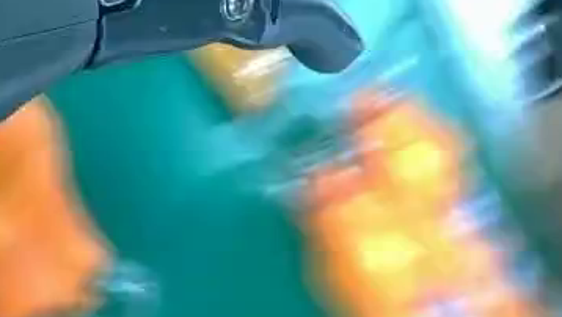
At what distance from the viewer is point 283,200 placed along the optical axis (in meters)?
0.436

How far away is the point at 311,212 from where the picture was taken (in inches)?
16.32

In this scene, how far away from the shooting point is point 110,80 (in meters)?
0.354

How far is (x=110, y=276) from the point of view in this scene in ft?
1.016

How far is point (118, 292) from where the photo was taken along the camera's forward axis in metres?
0.310

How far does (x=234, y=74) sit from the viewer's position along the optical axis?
0.419m
